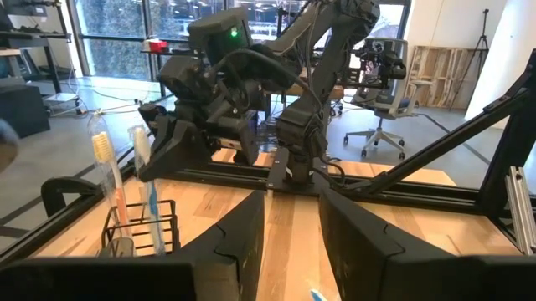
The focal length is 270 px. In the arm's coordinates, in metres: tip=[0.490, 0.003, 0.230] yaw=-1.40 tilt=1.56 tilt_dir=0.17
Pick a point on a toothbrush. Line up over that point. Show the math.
Toothbrush: at (142, 147)
Spot straight below the gripper: below the image
Offset right in the image: about -0.144 m
Offset up in the image: about 0.174 m
Image right, in the arm's axes = (cos(yaw), sin(yaw)) = (cos(-1.40), sin(-1.40)) = (0.170, -0.985)
Image up, in the arm's axes = (-sin(yaw), cos(yaw)) = (0.985, 0.170)
Move = offset right * image right + offset up * image up = -0.144 * (0.170, -0.985) + 0.174 * (0.985, 0.170) = (0.147, 0.171) m
New position = tip + move = (0.490, 0.003) + (0.147, 0.171) = (0.637, 0.174) m
Distance to move = sqrt(0.147^2 + 0.171^2) = 0.225 m
Lined up to begin with (within 0.02 m)? 0.225 >= 0.02, so no
